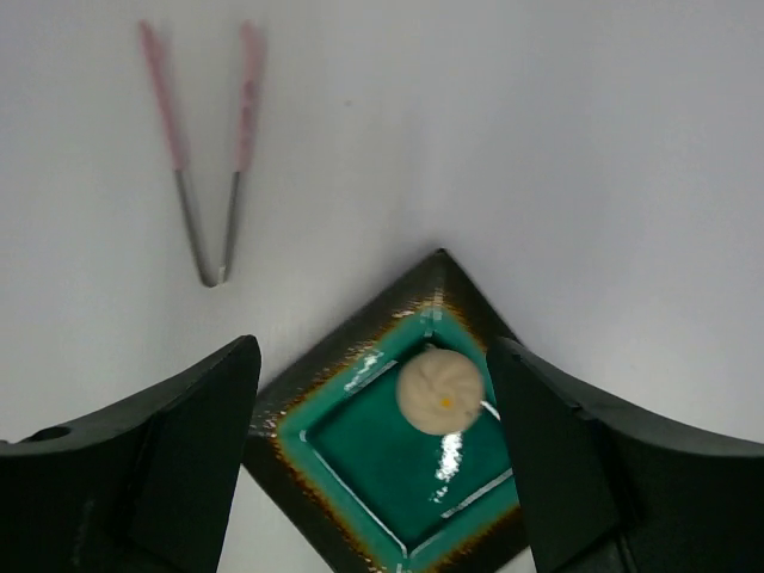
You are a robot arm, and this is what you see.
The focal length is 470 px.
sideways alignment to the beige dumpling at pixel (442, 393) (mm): 39 to the right
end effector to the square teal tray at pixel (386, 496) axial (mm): 25
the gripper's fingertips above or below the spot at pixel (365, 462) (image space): above
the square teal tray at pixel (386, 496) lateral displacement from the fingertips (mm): 4 to the right
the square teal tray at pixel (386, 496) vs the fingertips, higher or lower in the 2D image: lower
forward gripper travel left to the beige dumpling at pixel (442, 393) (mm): 63
